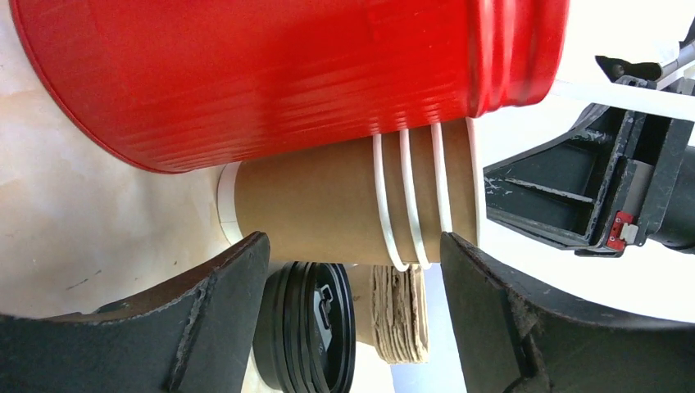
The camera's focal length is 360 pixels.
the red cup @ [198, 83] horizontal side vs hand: Left.
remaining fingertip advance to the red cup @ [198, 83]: 1.2 cm.
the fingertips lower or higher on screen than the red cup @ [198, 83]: Lower.
